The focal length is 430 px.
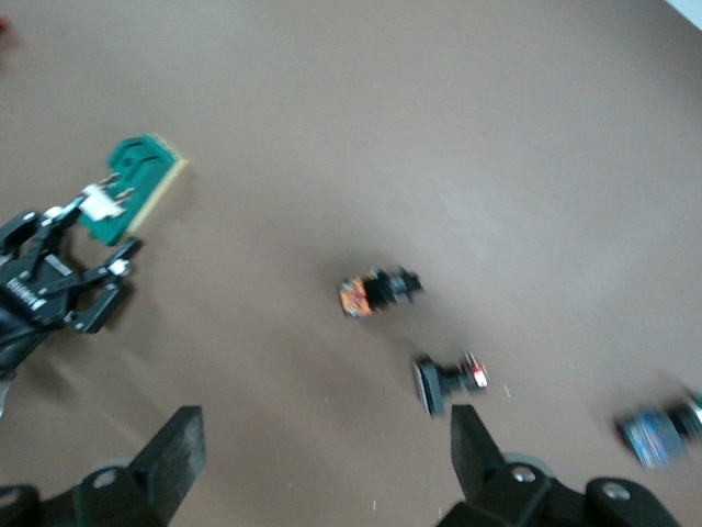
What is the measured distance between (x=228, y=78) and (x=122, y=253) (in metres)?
0.213

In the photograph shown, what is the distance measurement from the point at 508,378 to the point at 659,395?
0.138m

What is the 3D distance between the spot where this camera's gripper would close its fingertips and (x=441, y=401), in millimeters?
258

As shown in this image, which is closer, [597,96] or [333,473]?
[597,96]

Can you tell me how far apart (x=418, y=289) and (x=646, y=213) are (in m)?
0.221

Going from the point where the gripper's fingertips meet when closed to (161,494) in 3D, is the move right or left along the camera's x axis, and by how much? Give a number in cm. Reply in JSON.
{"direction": "left", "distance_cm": 4.3}

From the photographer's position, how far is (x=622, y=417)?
40.0 cm

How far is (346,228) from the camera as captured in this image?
16.91 inches

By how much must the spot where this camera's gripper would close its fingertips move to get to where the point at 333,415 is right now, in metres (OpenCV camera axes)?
(-0.010, 0.097, 0.278)

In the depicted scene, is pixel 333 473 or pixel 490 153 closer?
pixel 490 153

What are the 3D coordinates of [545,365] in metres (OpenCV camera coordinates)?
(0.185, 0.097, 0.408)

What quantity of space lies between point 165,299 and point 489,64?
1.349 ft

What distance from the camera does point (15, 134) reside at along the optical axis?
479mm

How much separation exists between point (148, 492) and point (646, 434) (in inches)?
16.59

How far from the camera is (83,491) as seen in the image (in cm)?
10.0

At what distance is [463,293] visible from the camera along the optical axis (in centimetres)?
41.6

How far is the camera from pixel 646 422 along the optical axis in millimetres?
379

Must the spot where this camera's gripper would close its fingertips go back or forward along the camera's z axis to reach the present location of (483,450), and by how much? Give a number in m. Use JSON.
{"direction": "back", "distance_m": 0.047}

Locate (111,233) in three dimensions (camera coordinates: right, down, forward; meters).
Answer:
(-0.253, -0.033, 0.439)

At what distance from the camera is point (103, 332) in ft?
1.564

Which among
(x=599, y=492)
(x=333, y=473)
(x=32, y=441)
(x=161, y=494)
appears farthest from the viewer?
(x=32, y=441)

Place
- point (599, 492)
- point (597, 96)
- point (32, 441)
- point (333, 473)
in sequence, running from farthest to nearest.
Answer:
point (32, 441) → point (333, 473) → point (597, 96) → point (599, 492)

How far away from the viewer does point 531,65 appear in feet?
1.299

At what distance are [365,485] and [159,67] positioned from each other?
0.493 meters

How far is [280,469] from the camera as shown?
454mm

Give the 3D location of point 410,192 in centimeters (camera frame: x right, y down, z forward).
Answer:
(5.6, -7.1, 41.8)

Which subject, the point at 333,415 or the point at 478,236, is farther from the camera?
the point at 333,415
